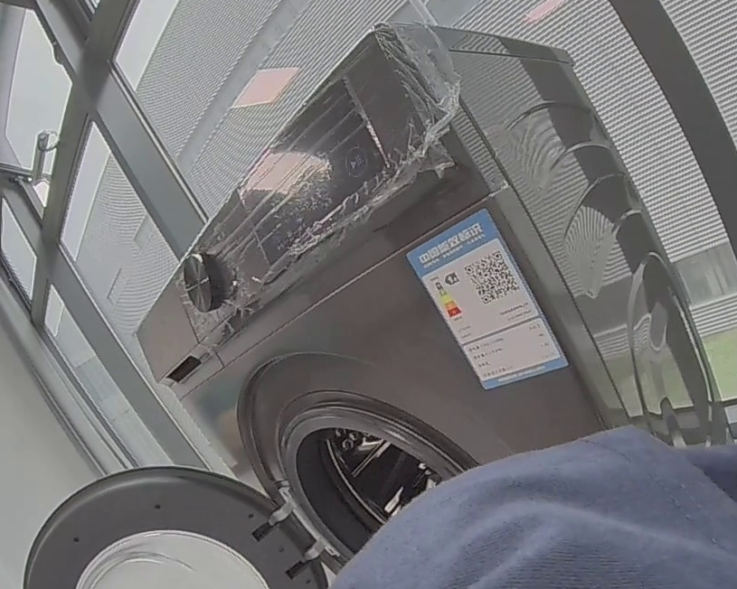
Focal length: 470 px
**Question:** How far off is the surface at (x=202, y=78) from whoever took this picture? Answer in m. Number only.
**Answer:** 1.478

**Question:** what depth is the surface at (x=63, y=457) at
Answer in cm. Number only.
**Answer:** 336.1

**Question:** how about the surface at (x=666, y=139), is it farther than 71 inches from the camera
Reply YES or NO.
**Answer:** NO

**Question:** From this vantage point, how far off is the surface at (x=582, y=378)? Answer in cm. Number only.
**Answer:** 27.1

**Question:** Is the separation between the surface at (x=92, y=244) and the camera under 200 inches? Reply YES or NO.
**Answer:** YES

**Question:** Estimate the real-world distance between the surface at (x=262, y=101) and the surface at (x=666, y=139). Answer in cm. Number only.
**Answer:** 107.3

